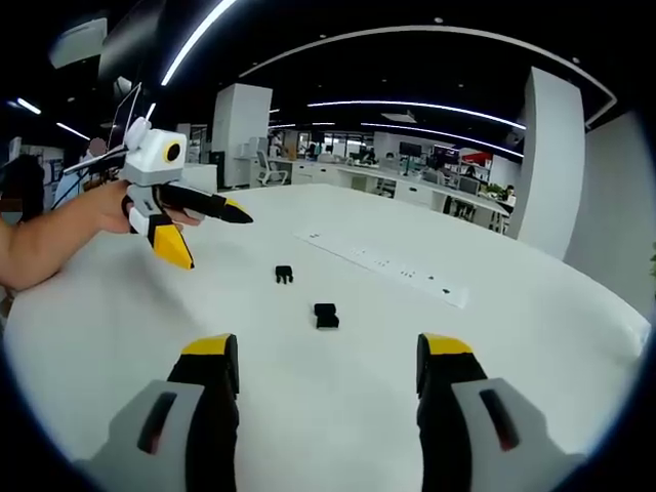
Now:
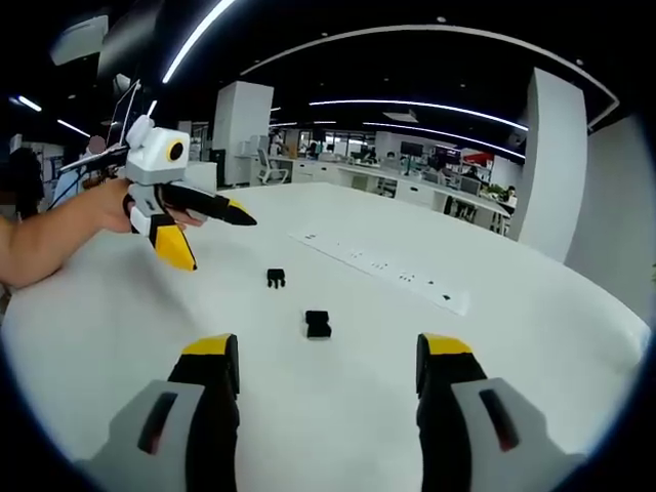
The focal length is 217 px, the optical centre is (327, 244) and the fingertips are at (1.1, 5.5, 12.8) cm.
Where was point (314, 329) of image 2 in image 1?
[322, 320]
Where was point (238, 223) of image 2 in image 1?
[235, 222]
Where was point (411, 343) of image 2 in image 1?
[412, 343]
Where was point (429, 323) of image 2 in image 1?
[430, 318]
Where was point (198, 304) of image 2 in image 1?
[196, 303]
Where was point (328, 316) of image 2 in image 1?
[335, 308]
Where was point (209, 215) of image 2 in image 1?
[206, 214]
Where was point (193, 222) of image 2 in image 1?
[190, 222]
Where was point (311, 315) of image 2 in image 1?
[319, 307]
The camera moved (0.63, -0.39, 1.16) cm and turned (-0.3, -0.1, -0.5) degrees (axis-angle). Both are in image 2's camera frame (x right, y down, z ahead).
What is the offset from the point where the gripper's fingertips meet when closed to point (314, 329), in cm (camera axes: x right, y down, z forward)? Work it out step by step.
Same point in image 1: (322, 320)
Lens distortion: small
With the camera's turn undone = (322, 320) rotated by (0.3, 0.1, 0.5) degrees = (322, 319)
Disparity in y = 319 - 329 = -10 px
Pixels from centre = 319 - 244 = 75 px
Depth = (focal length × move down - pixels from centre × move ahead) / disparity = (217 × (-0.39) - 75 × 1.16) / (-10) = (-84.63 - 87) / (-10) = -171.63 / (-10) = 17.2 cm
Right of the camera ≈ -1.1 cm
Down from the camera ≈ 7.2 cm
Offset = (right, down, depth) - fingertips = (-1.1, 7.2, 17.2) - (1.1, 5.5, 12.8) = (-2.2, 1.7, 4.4) cm
If I closed now, would that point be between the fingertips? no
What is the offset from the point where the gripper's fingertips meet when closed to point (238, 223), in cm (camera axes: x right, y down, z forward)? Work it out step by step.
Same point in image 1: (235, 222)
Lens distortion: small
With the camera's turn undone = (235, 222) rotated by (0.3, 0.1, 0.5) degrees = (236, 220)
Disparity in y = 220 - 223 = -3 px, too small to triangulate
Depth by eye ≈ 27.0 cm
Right of the camera ≈ -11.8 cm
Down from the camera ≈ -2.7 cm
Offset = (right, down, depth) - fingertips = (-11.8, -2.7, 27.0) - (1.1, 5.5, 12.8) = (-12.9, -8.2, 14.2) cm
If I closed now, would that point be between the fingertips? no
